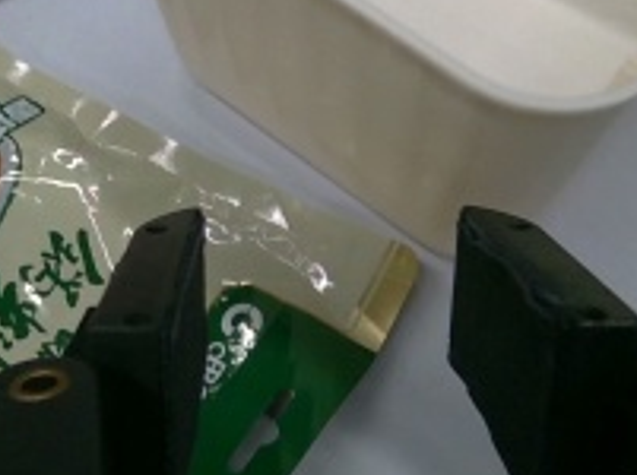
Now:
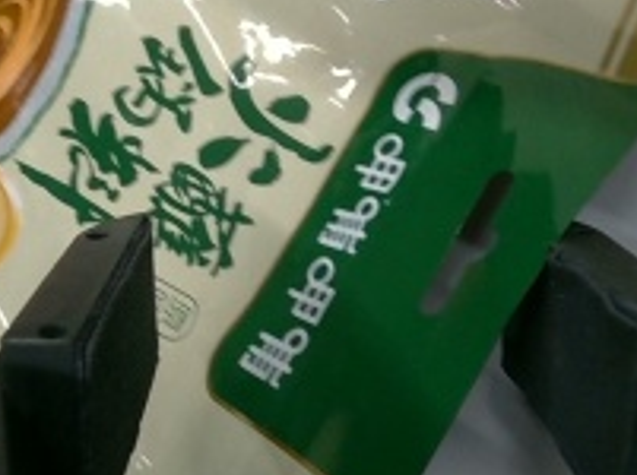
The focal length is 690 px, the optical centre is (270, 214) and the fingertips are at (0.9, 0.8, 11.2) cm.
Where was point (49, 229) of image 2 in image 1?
out of view
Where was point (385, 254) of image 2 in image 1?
[208, 427]
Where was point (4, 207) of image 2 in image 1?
out of view
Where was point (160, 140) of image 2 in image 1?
[51, 310]
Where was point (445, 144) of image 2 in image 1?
[252, 358]
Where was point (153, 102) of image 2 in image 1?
[50, 281]
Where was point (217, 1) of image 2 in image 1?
[109, 215]
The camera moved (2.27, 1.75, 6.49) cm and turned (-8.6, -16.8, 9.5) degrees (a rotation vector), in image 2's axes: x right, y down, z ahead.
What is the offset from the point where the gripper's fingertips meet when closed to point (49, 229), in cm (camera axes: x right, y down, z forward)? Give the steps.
Match in image 1: out of view, so can't triangulate
Depth ≈ 14.7 cm
Right of the camera = (x - centre x) * depth / focal length = (49 - 270) * 14.7 / 690 = -4.7 cm
Down from the camera = (y - centre y) * depth / focal length = (229 - 214) * 14.7 / 690 = 0.3 cm
Offset = (right, down, depth) - fingertips = (-4.7, 0.3, 14.7) - (0.9, 0.8, 11.2) = (-5.6, -0.5, 3.5) cm
Between the fingers? no
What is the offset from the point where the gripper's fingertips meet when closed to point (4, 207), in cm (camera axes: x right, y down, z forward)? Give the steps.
Match in image 1: out of view, so can't triangulate
Depth ≈ 15.0 cm
Right of the camera = (x - centre x) * depth / focal length = (4 - 270) * 15.0 / 690 = -5.8 cm
Down from the camera = (y - centre y) * depth / focal length = (207 - 214) * 15.0 / 690 = -0.2 cm
Offset = (right, down, depth) - fingertips = (-5.8, -0.2, 15.0) - (0.9, 0.8, 11.2) = (-6.7, -1.0, 3.8) cm
Between the fingers? no
